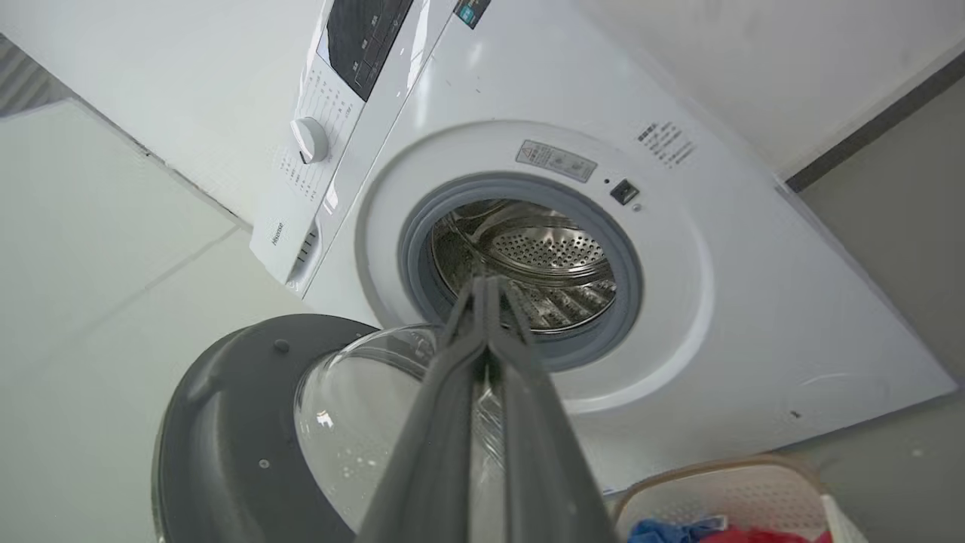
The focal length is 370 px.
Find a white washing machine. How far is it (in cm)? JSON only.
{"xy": [500, 153], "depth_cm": 41.5}
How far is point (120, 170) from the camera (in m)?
1.260
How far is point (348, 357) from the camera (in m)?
0.384
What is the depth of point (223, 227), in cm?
135.0
